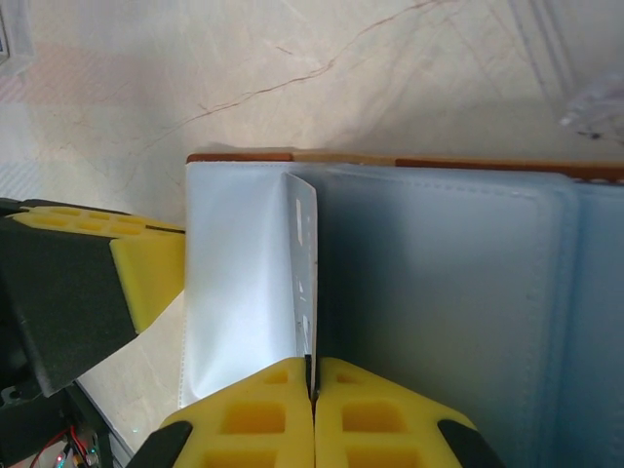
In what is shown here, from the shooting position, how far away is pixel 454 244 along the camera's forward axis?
83 millimetres

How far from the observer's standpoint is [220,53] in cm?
13.3

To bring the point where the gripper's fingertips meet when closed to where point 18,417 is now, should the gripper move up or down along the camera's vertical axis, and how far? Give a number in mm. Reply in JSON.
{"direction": "down", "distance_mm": 135}

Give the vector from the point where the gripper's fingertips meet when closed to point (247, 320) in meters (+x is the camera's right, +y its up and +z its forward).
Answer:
(-0.023, 0.005, 0.042)

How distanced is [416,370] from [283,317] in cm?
4.6

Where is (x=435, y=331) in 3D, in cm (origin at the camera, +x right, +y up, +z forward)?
(3.0, -2.2, 8.9)

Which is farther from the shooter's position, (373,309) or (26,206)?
(26,206)

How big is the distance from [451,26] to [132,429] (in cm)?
32.9

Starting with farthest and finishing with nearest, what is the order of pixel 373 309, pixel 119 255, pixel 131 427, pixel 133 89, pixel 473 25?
pixel 131 427, pixel 133 89, pixel 119 255, pixel 373 309, pixel 473 25

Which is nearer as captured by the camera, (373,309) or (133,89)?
(373,309)

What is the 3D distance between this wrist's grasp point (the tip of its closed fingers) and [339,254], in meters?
0.034

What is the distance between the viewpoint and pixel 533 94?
73mm

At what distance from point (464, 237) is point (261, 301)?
7.2 cm

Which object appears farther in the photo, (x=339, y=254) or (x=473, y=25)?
(x=339, y=254)

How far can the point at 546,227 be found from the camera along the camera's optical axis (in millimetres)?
71

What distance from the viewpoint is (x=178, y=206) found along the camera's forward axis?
173mm

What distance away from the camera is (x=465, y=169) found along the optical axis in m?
0.084

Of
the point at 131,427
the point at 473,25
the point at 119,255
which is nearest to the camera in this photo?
the point at 473,25

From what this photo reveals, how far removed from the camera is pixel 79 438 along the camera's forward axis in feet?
1.237

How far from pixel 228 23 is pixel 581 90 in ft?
0.348

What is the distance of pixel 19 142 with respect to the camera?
0.355 meters

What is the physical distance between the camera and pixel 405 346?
0.096m

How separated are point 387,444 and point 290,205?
0.073m

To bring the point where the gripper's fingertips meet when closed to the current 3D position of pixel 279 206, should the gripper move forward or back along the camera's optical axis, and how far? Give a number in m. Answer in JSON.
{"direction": "forward", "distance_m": 0.026}

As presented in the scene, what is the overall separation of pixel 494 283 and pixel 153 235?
4.48 inches

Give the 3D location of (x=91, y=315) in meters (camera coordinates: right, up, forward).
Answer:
(-0.072, -0.027, 0.127)

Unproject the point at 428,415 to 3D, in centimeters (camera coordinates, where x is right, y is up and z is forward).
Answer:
(2.0, -3.0, 6.4)
